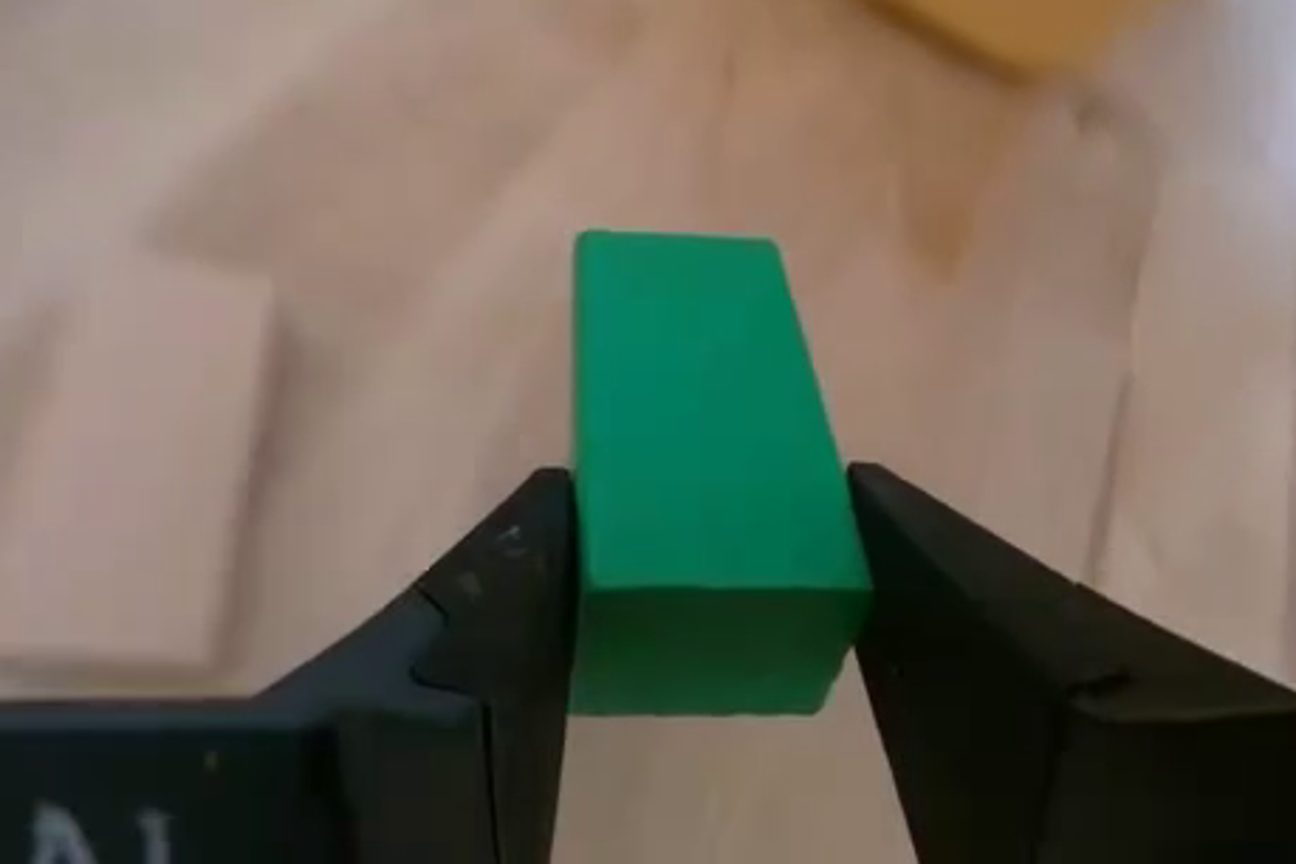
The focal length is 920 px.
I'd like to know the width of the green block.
2.9 centimeters
